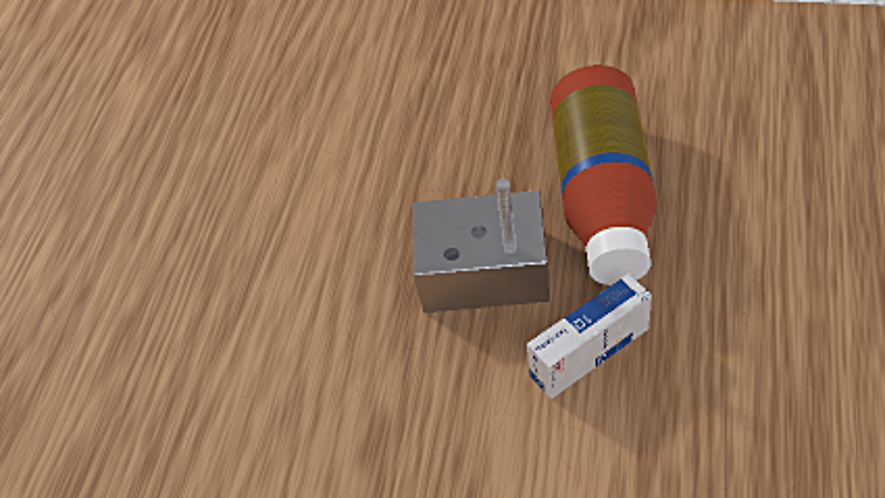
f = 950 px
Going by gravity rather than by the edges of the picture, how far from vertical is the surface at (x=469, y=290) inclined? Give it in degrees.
0°
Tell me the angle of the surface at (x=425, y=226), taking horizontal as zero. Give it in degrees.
0°
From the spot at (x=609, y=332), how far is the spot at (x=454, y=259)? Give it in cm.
8 cm
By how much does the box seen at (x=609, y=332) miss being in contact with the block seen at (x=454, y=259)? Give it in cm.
3 cm
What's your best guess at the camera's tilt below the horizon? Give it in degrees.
52°
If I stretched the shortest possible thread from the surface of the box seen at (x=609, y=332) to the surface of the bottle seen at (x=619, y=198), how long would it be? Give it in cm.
1 cm
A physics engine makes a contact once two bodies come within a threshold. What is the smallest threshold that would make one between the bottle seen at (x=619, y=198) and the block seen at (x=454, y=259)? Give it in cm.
1 cm
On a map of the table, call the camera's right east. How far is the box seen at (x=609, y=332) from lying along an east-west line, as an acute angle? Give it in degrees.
35°
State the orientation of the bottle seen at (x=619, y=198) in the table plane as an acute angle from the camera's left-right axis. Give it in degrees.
88°
